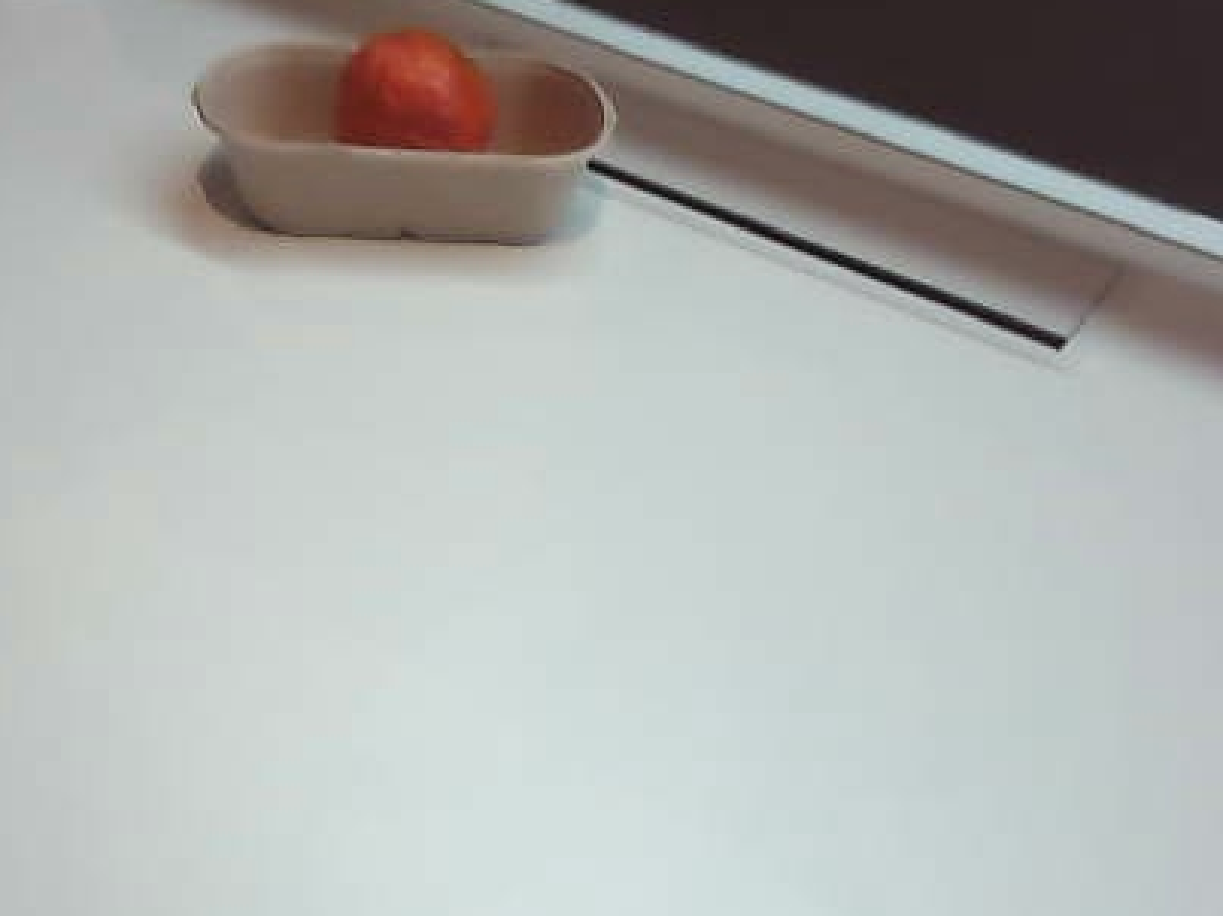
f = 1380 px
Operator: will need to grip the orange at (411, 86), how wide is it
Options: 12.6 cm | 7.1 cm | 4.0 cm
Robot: 7.1 cm
